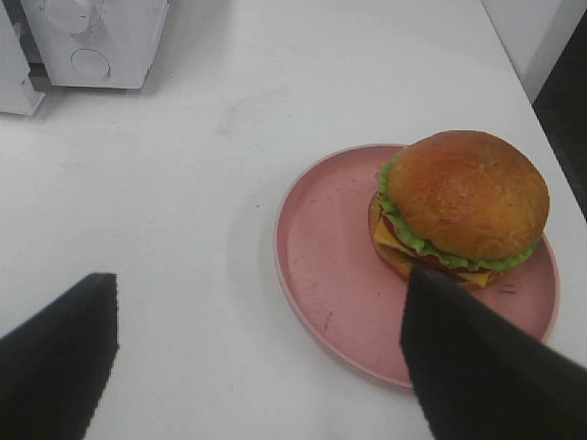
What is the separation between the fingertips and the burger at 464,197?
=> approx. 23.8 cm
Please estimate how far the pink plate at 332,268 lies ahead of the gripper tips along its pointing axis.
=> approx. 23.8 cm
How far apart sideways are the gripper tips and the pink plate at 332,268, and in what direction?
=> right 6.0 cm
